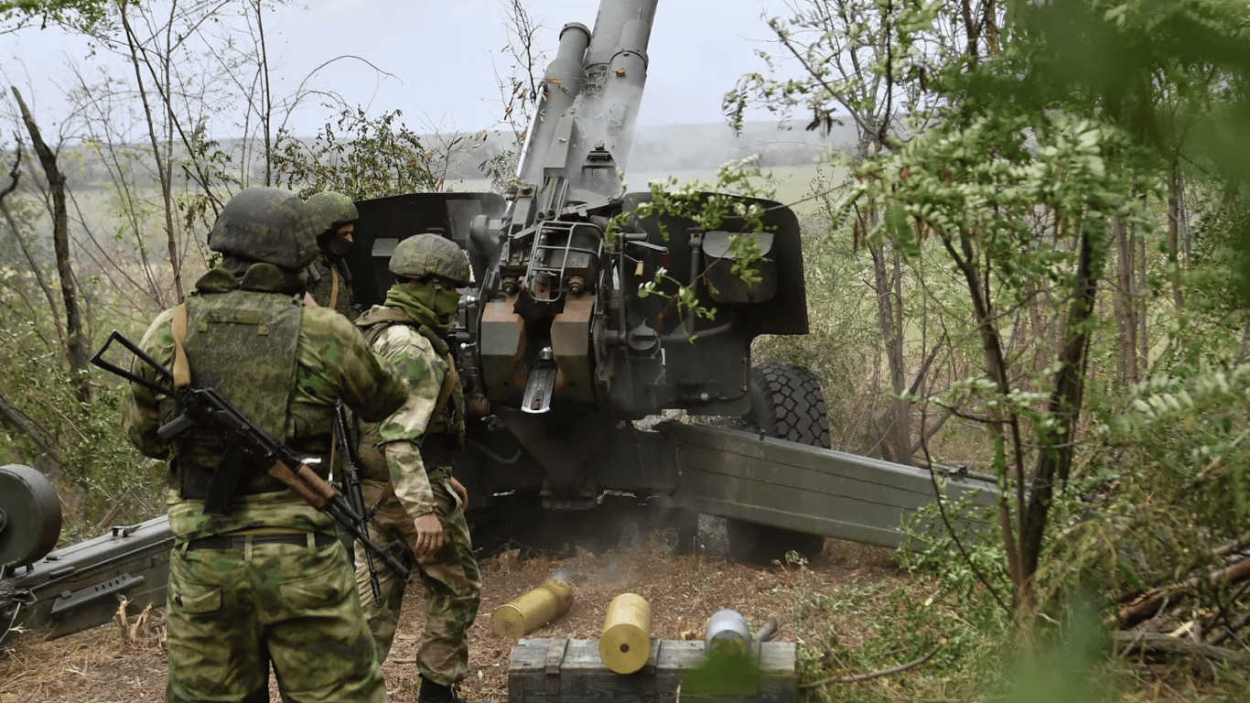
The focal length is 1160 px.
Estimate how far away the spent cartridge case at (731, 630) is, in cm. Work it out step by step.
Edge pixels: (728, 608), (728, 655)
True size ≈ 15.8 cm
Size in pixels = 655 - 608 = 47 px
Distance from the camera = focal length × true size / size in pixels = 1160 × 15.8 / 47 = 390.0 cm
